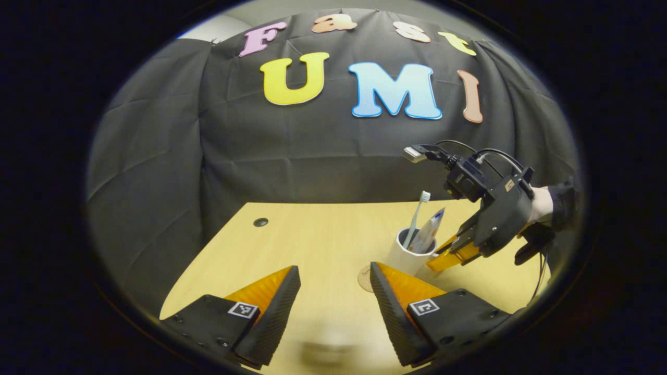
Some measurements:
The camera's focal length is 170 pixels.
Straight-line distance, the cork coaster at pixel (x=362, y=279) to the spot at pixel (x=250, y=203)?
679 millimeters

Give me the range from the camera to the spot at pixel (x=454, y=205).
674 millimeters

If I'm looking through this camera, how far away is the wooden desk at pixel (x=323, y=234)?
548 millimeters

Is the camera more than 200 millimeters away from the cork coaster at pixel (x=362, y=279)?
yes

